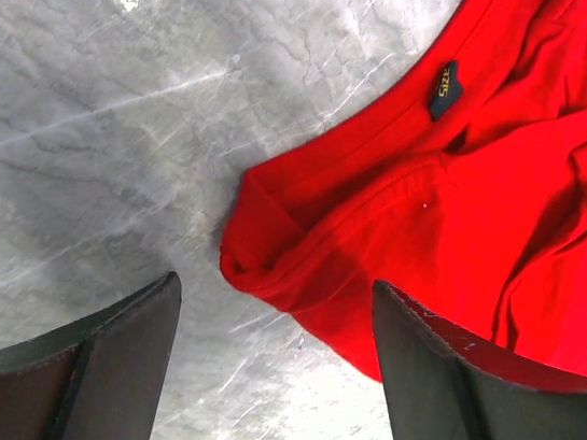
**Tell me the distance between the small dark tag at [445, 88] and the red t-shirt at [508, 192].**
6.3 centimetres

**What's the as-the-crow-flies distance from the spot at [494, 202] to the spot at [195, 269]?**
13.1 centimetres

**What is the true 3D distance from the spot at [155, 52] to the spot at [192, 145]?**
2.9 centimetres

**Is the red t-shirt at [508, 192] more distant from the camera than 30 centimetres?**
no

